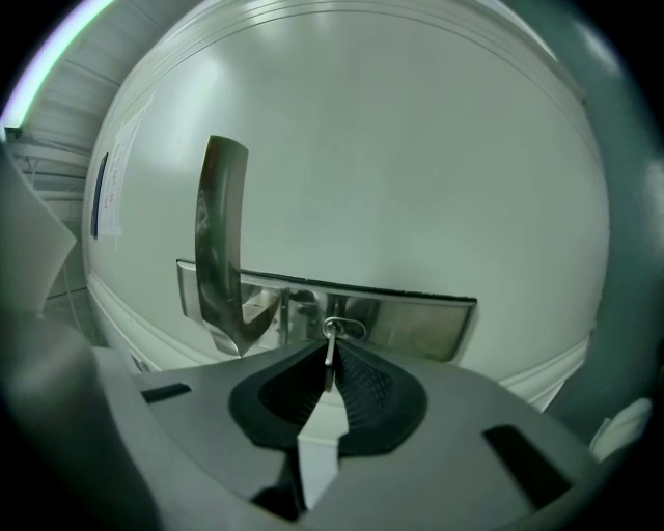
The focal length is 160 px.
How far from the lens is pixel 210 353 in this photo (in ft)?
0.518

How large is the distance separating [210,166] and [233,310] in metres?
0.077

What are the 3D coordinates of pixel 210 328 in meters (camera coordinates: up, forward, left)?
(-0.041, 0.080, 0.077)

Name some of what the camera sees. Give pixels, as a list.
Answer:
- small flat silver key (329,352)

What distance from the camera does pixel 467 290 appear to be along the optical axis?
0.379 ft

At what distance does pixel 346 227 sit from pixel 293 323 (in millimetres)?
90

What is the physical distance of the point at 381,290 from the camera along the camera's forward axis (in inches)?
4.74

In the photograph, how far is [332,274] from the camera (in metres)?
0.124

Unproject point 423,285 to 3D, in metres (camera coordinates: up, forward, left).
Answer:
(-0.019, 0.119, -0.075)

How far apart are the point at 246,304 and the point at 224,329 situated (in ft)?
0.152

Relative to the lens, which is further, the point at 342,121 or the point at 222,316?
the point at 342,121

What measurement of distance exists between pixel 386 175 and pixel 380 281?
0.085 meters

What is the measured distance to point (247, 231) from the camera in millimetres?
128

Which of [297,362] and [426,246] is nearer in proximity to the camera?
[297,362]

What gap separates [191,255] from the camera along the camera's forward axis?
13.8 cm

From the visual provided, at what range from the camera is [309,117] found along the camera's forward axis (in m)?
0.110

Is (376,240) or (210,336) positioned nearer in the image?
(376,240)

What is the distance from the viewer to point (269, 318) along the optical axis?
0.425 feet
